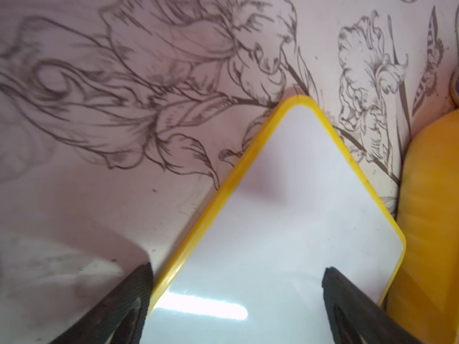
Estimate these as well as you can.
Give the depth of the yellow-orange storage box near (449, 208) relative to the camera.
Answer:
Its depth is about 18.0 cm.
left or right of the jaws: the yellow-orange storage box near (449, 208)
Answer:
Easy: right.
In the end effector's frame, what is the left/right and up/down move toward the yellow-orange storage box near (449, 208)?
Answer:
Move the gripper 19.7 cm right and 2.5 cm down.
